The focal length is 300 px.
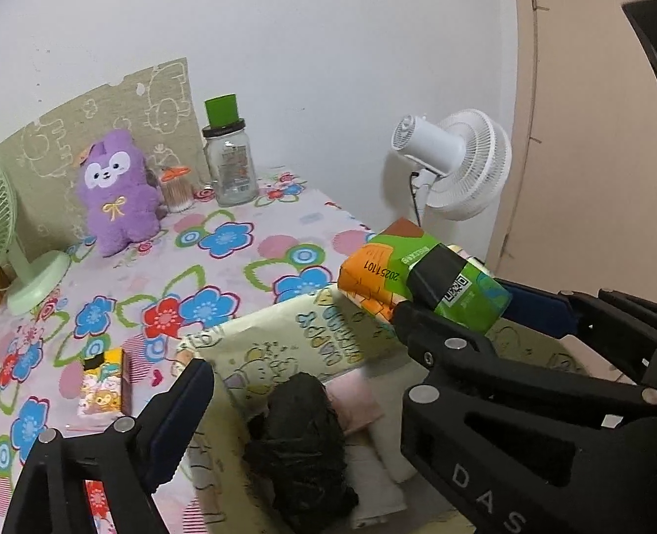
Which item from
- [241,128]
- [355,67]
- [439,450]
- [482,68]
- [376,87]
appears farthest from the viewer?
[482,68]

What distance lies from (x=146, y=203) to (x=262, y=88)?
0.323 m

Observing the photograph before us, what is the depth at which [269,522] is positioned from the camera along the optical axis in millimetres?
116

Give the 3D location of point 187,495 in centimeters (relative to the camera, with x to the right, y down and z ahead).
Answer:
(-10.1, 16.4, 15.5)

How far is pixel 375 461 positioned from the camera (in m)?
0.158

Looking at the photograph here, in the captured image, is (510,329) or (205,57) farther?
(205,57)

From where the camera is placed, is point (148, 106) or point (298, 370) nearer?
point (298, 370)

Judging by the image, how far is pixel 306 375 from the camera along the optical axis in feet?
0.611

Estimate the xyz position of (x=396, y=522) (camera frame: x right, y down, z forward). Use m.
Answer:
(0.043, 0.155, 0.133)

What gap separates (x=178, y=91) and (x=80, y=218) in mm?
323

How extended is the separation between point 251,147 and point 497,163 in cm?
51.8

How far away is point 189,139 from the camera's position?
0.514 metres

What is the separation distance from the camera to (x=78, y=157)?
403 millimetres

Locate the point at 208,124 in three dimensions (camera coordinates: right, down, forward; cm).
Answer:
(-23.5, -28.4, 51.8)

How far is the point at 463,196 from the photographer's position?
0.603m

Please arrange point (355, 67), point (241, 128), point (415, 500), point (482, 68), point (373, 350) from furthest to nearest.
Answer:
1. point (482, 68)
2. point (355, 67)
3. point (241, 128)
4. point (373, 350)
5. point (415, 500)

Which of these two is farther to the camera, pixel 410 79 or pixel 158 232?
pixel 410 79

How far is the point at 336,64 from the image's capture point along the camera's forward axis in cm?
56.6

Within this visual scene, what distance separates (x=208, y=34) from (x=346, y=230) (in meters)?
0.462

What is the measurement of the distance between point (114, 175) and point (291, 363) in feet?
1.446

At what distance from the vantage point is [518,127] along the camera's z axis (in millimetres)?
861

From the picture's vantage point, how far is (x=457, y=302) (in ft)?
0.379

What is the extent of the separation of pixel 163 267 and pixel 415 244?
1.173 ft
